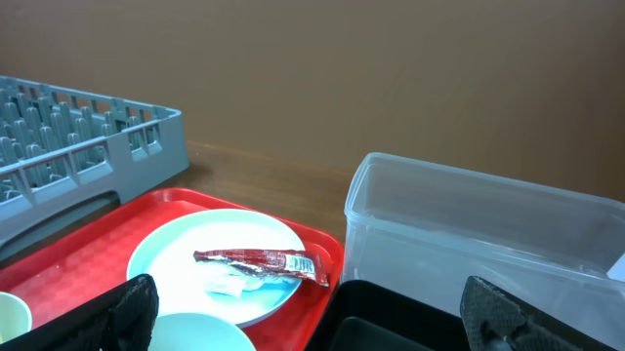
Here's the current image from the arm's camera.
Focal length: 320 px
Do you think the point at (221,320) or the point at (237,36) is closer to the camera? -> point at (221,320)
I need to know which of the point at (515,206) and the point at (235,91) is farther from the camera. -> point at (235,91)
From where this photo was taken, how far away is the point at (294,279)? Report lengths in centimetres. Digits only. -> 31.6
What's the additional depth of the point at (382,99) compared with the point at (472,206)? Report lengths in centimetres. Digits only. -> 14.2
